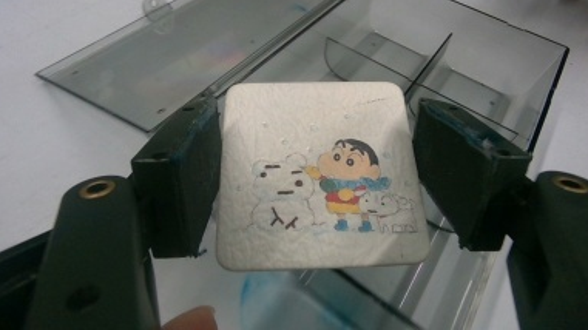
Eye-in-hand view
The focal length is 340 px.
**Looking at the square white card located at <314, 191>, how wide is it? Answer in inches. Roughly is fine.**
2 inches

**I need to know which of the square white card located at <314, 191> and the box located at <514, 60> is farther from the camera.**
The box

